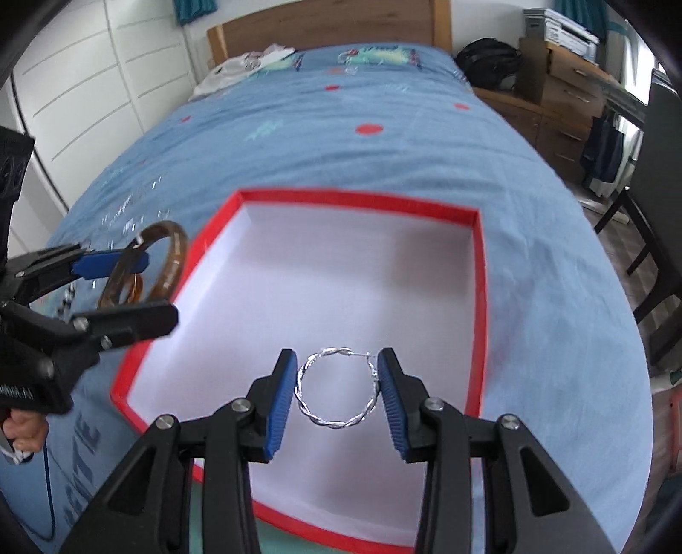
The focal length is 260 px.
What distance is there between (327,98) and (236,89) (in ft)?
2.259

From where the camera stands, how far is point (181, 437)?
63 millimetres

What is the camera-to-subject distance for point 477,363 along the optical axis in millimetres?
113

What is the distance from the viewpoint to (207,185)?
30.4 centimetres

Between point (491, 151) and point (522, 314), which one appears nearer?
point (522, 314)

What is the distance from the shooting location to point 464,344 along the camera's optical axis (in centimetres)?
14.4

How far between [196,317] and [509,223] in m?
0.283

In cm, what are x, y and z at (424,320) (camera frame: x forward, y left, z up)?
(16.1, -5.6, -2.1)

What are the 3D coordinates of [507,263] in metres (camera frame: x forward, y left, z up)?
(0.172, -0.132, 0.018)

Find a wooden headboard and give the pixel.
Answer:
[328,21]

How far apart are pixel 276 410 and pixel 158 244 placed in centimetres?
25.8

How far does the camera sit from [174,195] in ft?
1.007

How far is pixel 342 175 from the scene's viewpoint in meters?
0.270

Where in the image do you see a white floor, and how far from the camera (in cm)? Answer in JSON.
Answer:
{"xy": [412, 313], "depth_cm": 16.6}

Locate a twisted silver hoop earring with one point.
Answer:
(313, 416)

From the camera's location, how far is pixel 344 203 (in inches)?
7.61

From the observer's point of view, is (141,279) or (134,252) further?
(141,279)

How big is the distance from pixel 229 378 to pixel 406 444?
13.1 cm

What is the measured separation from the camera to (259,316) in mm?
182

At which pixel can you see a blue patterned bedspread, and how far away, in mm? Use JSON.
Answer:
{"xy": [341, 141], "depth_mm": 334}

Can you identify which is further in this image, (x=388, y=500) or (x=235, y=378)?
(x=235, y=378)
